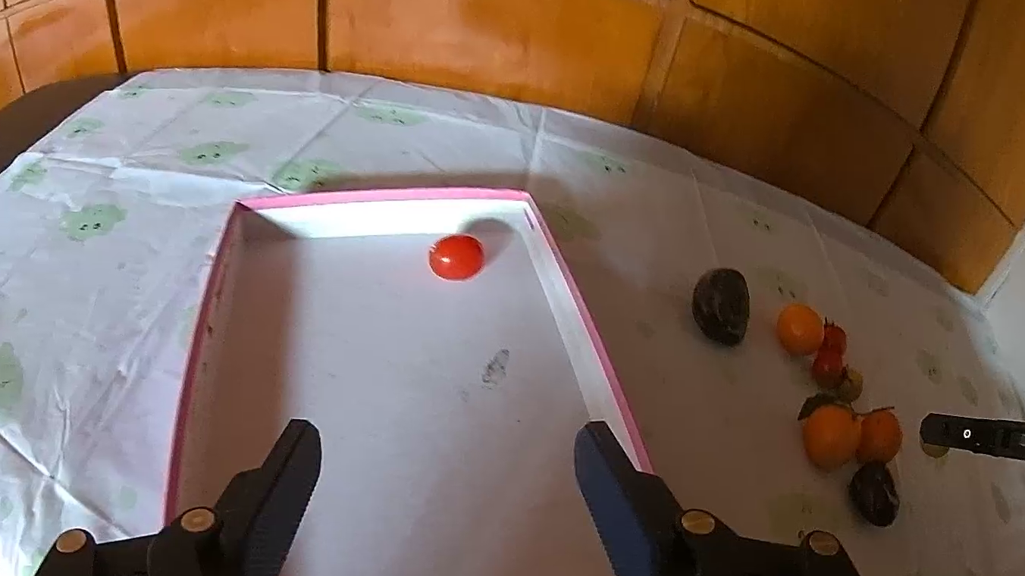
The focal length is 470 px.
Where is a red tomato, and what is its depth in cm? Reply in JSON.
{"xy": [456, 258], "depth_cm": 26.0}
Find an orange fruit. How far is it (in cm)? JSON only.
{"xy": [800, 330], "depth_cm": 26.2}
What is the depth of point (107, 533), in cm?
15.0
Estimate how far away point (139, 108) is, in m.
0.429
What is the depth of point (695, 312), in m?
0.268
